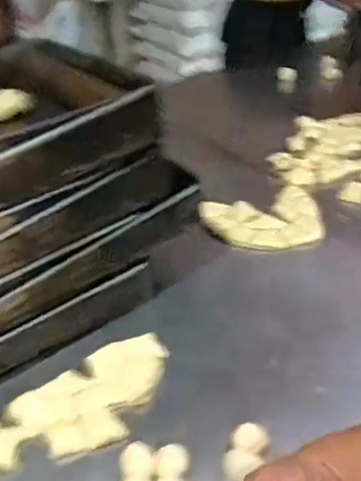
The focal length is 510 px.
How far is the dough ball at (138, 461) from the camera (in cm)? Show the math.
Edges: (136, 441), (136, 480)
Real size ≈ 4.0 cm
Apparent size = 480 − 441 = 39 px
Distance from the camera = focal length × real size ÷ apparent size = 510 × 4.0 ÷ 39 = 52.3 cm
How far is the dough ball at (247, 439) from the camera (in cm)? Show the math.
Edges: (230, 438), (270, 438)
Real size ≈ 4.1 cm
Apparent size = 270 − 230 = 40 px
Distance from the camera = focal length × real size ÷ apparent size = 510 × 4.1 ÷ 40 = 52.3 cm
